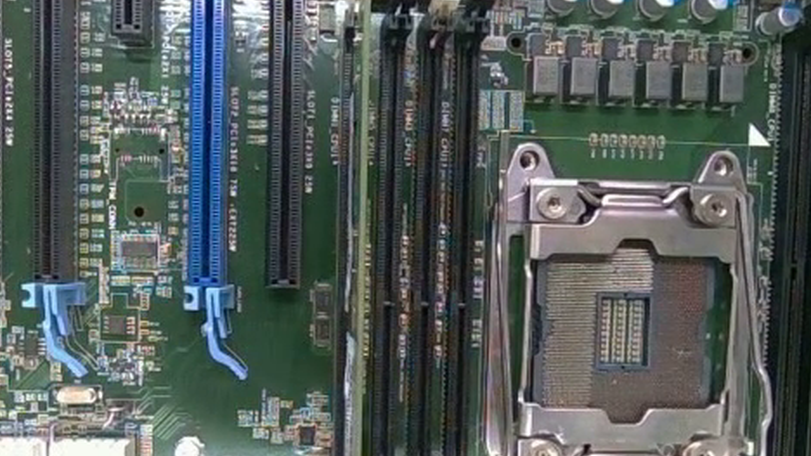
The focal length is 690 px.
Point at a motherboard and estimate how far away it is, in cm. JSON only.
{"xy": [231, 215], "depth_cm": 18.8}
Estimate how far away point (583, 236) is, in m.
0.186
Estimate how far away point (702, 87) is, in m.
0.186
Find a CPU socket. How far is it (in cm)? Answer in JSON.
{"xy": [624, 364], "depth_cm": 19.3}
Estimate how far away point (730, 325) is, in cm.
19.2
